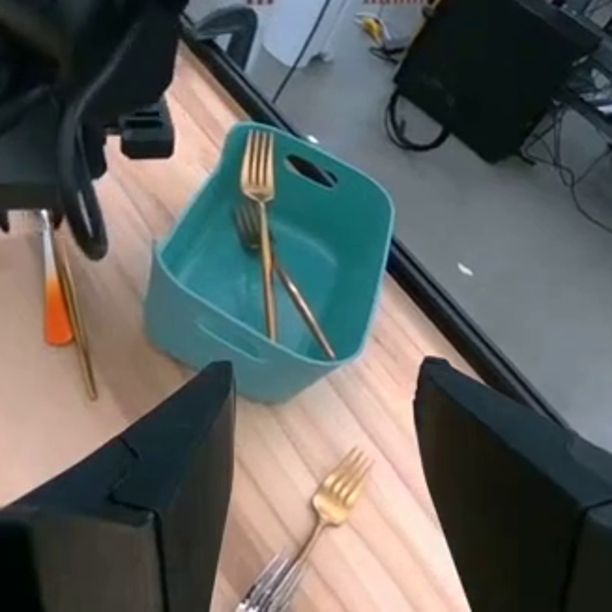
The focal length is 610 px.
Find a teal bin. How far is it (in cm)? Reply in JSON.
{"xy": [330, 212], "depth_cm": 51.6}
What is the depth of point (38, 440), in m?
0.35
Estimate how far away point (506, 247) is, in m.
2.23
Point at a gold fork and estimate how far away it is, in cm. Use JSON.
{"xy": [261, 141], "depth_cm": 49.3}
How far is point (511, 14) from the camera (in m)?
2.21
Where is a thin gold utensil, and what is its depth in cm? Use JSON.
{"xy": [339, 491], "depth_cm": 39.0}
